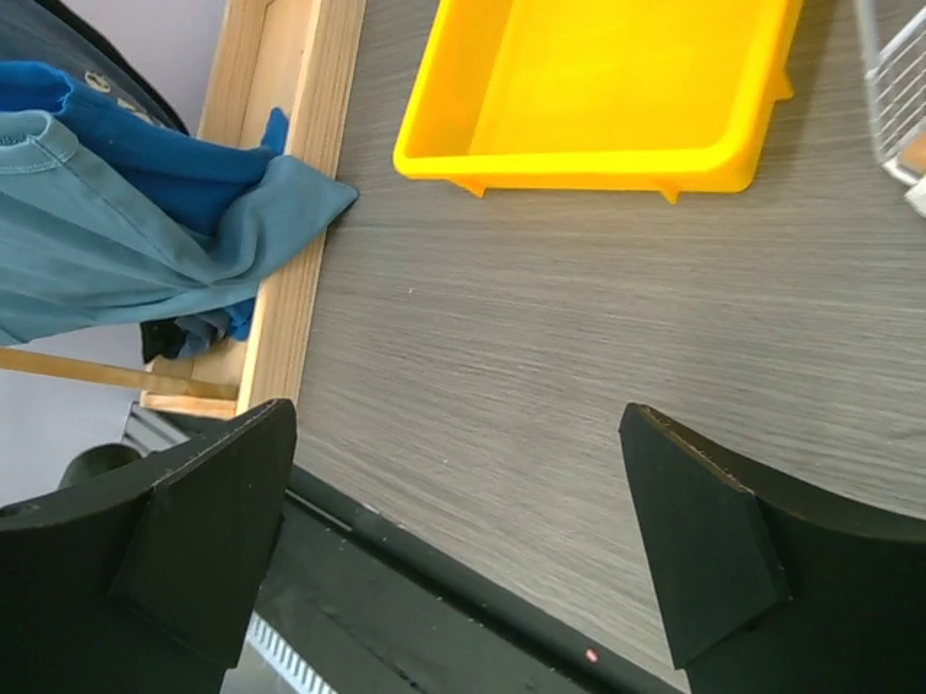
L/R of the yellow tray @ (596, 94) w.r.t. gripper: Right.
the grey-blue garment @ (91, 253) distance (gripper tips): 40.4 cm.
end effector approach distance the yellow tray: 29.3 cm.
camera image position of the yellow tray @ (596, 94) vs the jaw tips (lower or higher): Higher.
